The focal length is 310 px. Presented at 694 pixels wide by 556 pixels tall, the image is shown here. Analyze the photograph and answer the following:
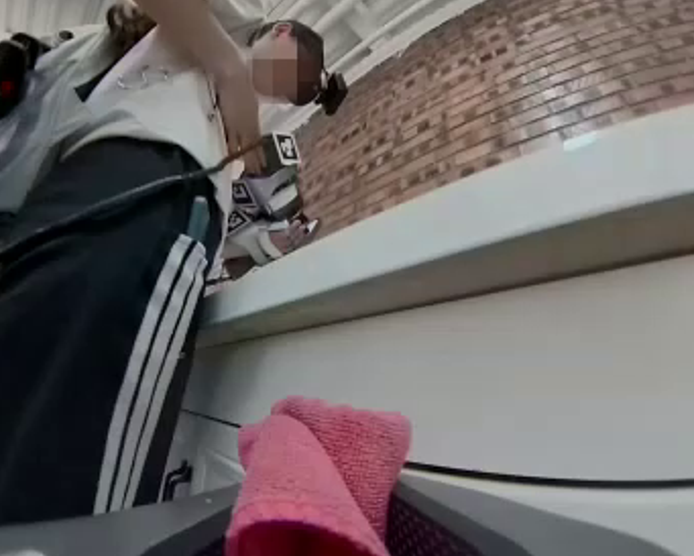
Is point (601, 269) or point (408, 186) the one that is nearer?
point (601, 269)

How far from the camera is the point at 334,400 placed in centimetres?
20.1

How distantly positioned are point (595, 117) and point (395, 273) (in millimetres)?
844

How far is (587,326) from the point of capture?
0.114 metres

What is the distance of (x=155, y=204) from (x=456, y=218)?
9.81 inches

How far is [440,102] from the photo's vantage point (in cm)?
107.0

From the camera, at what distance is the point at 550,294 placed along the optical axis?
132 mm

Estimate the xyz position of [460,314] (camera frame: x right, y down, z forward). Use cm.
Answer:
(6.3, 1.9, 16.3)

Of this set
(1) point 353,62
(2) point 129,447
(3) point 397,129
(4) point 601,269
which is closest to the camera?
(4) point 601,269

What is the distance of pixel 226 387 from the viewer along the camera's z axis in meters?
0.323

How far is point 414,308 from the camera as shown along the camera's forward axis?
187 millimetres

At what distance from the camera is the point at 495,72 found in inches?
36.71

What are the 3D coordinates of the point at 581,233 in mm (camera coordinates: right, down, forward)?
(94, -21, 108)

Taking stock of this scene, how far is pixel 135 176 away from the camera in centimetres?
24.5

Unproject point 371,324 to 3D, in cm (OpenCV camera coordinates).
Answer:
(1.7, 3.2, 20.7)

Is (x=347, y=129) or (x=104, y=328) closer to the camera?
(x=104, y=328)

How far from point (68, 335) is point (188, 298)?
100 millimetres

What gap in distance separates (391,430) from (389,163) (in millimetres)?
1157

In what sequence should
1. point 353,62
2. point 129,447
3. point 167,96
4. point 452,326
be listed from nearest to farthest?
point 452,326 → point 129,447 → point 167,96 → point 353,62

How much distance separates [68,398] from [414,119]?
4.231 feet

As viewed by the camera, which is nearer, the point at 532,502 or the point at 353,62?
the point at 532,502

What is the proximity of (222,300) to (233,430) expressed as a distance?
0.137 m

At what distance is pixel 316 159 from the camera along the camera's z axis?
164.2 centimetres
